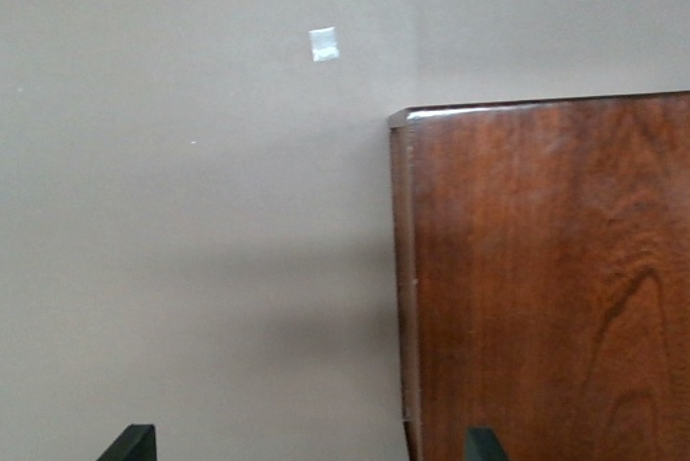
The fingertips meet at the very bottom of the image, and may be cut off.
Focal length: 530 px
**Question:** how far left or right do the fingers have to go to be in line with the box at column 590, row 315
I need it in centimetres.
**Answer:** 17.7 cm to the right.

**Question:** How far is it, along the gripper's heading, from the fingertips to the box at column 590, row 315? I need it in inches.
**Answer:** Around 7.5 in forward.

